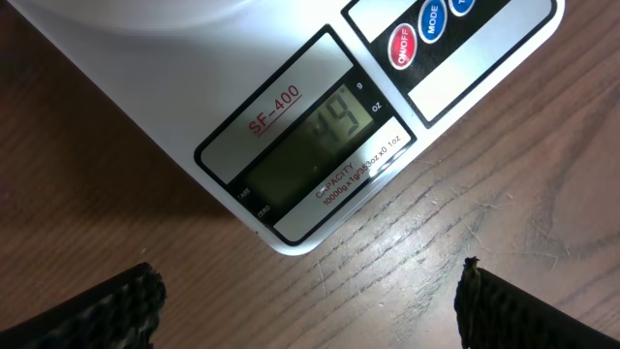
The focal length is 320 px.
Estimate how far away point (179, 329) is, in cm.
15.0
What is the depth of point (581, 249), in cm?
15.9
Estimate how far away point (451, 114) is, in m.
0.126
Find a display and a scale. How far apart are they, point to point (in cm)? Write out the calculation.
Display: pixel (313, 149), depth ≈ 12.0 cm
Scale: pixel (294, 95), depth ≈ 11.3 cm
Offset in the image plane ≈ 2.0 cm
Depth offset = 12.0 − 11.3 = 0.7 cm
Distance = √(offset in the image plane² + depth offset²) = √(2.0² + 0.7²) = 2.1 cm
